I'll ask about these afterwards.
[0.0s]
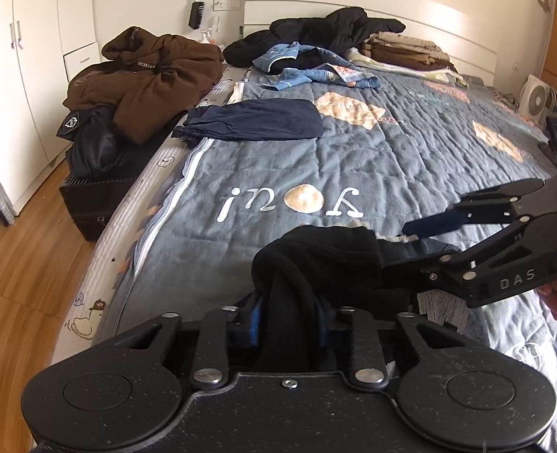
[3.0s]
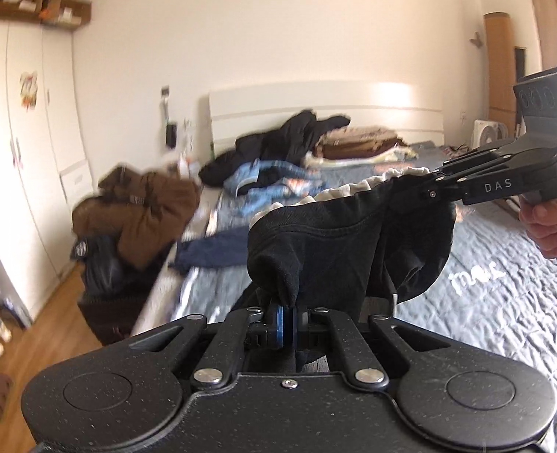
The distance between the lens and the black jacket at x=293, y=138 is 55.1 in.
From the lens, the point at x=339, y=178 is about 51.7 in away.
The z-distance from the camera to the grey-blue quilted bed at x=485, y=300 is 19.3 in.
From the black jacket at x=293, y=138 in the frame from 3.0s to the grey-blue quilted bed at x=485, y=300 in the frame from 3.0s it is 46.4 in.
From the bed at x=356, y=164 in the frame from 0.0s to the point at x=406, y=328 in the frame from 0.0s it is 16.5 in.
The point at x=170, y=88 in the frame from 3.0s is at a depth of 67.0 in.
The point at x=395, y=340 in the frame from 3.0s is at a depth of 3.1 in.
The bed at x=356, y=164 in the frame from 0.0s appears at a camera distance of 18.3 in.
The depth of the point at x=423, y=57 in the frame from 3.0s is 63.8 in.
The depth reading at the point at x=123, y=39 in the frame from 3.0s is 57.8 in.
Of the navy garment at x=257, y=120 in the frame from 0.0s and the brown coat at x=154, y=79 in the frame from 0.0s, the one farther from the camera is the brown coat.
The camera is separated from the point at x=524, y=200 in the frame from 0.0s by 5.7 in.
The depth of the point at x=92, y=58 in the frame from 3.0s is 58.6 in.
